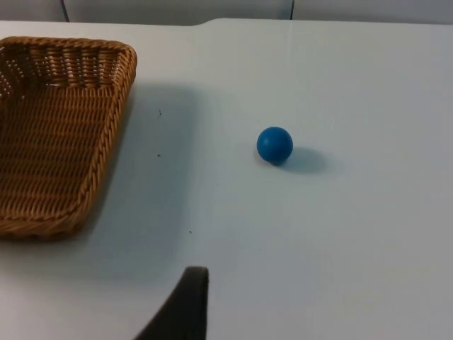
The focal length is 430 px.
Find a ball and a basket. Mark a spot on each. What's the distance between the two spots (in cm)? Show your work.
Ball: at (275, 145), depth: about 48.1 cm
Basket: at (57, 127), depth: about 53.0 cm
Difference across the image: about 26.2 cm
Depth difference = 53.0 - 48.1 = 4.9 cm
Distance = sqrt(difference across the image^2 + depth difference^2) = sqrt(26.2^2 + 4.9^2) = 26.7 cm
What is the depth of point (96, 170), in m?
0.42
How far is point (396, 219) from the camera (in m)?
0.46
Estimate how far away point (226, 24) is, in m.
0.69
